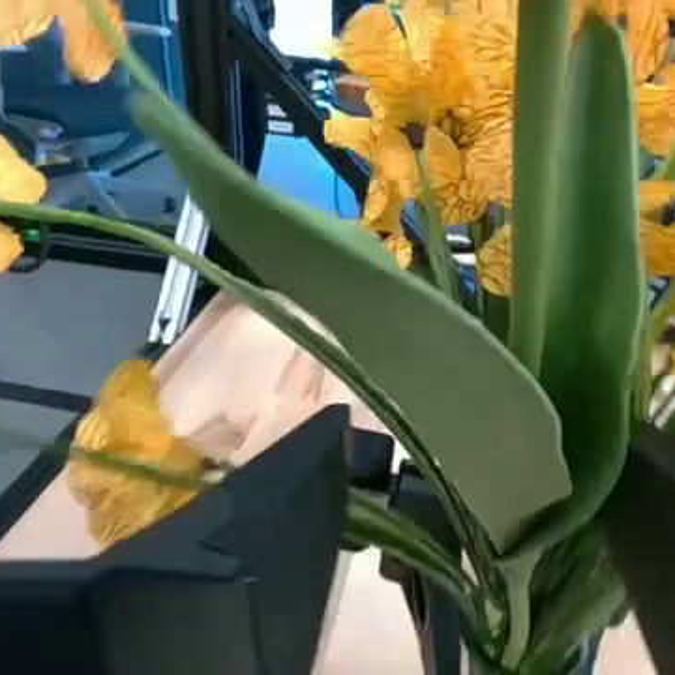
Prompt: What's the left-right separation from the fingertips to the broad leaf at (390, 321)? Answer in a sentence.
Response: The side offset from the fingertips to the broad leaf at (390, 321) works out to 1.4 cm left.

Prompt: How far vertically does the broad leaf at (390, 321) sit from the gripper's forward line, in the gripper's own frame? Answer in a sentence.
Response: In end-effector coordinates, the vertical delta from the gripper's pointing axis to the broad leaf at (390, 321) is 3.5 cm up.

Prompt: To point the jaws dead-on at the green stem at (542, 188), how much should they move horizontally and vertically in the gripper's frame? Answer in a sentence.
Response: Centering the claw on the green stem at (542, 188) means moving it 0.3 cm right and 4.6 cm up.

